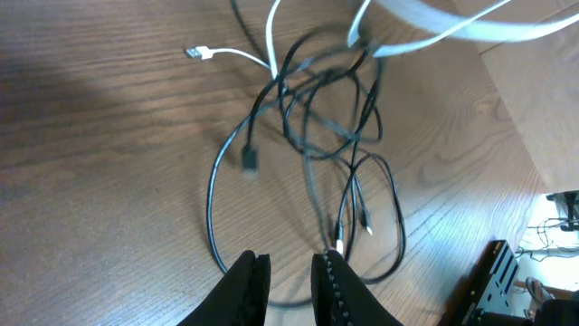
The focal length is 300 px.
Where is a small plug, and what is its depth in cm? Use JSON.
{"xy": [248, 152], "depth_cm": 32.0}
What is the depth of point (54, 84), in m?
0.24
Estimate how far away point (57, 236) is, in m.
0.21
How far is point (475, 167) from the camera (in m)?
0.59
